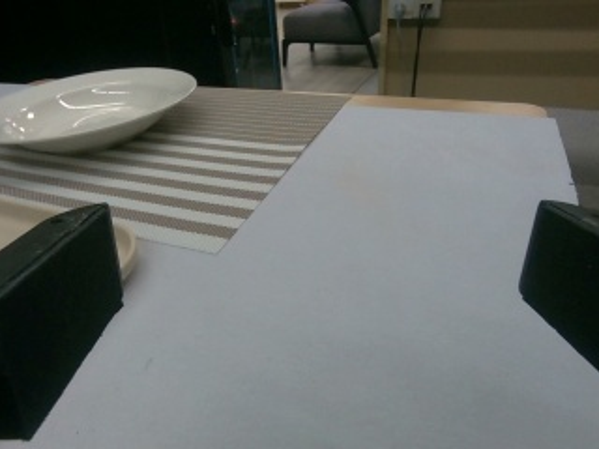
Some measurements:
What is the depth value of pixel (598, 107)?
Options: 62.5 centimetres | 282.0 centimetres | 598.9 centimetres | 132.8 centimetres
132.8 centimetres
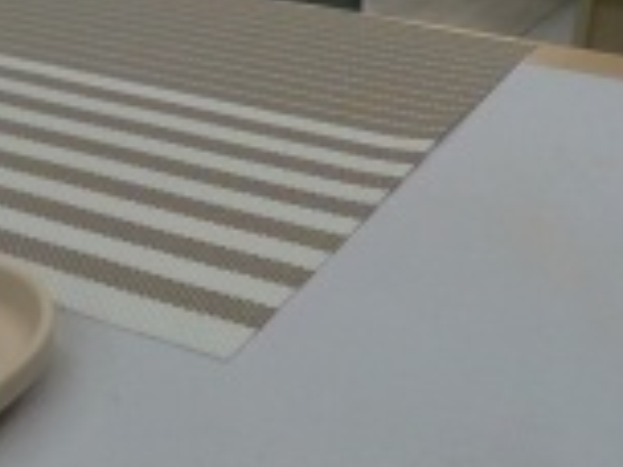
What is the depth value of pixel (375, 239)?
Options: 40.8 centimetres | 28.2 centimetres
28.2 centimetres
